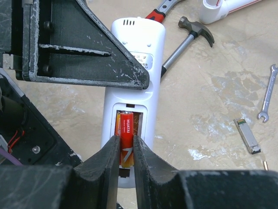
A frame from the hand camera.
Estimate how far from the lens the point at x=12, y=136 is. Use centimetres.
33.4cm

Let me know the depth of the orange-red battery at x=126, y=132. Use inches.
5.6in

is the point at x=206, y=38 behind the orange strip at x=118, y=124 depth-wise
Yes

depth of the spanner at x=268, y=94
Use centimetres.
32.7cm

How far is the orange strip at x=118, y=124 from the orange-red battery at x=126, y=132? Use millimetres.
14mm

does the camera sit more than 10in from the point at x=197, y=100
Yes

